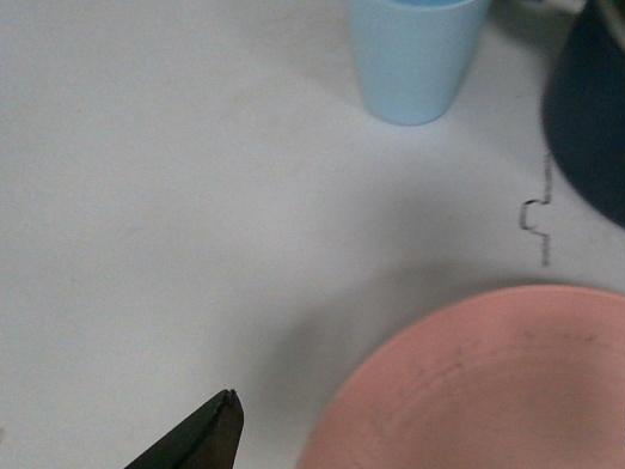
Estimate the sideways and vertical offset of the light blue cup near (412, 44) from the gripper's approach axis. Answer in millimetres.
Right: 6 mm; up: 59 mm.

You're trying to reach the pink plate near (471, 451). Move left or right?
Right.

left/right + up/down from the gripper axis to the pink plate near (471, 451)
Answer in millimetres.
Right: 30 mm; down: 95 mm.

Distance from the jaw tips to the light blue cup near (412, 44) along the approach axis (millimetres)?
Around 169 mm.

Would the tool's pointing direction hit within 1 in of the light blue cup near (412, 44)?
No.

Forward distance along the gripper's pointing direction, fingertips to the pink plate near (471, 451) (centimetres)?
Around 6.9 cm.

